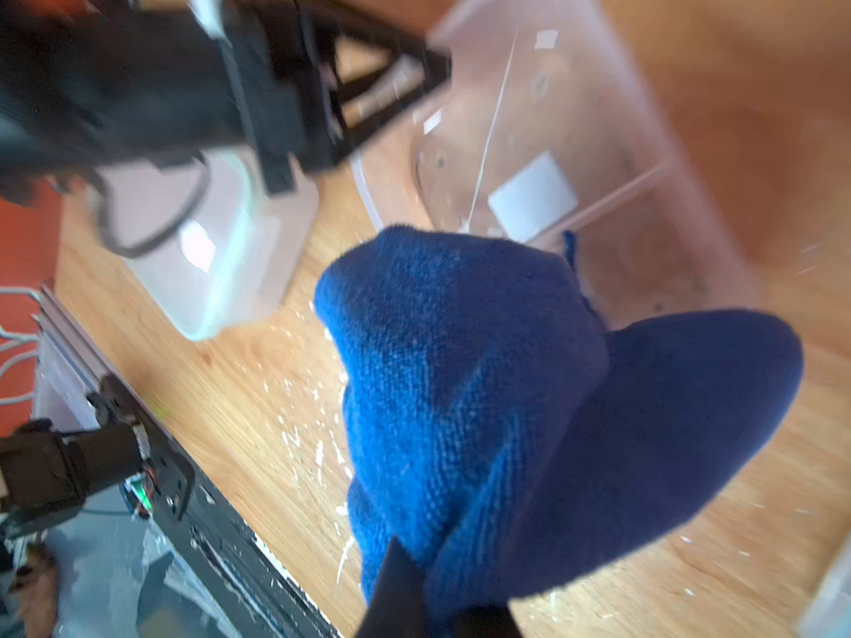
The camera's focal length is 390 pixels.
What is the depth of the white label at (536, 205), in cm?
22.6
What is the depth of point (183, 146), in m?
0.17
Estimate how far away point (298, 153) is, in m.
0.18
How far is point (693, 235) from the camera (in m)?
0.20
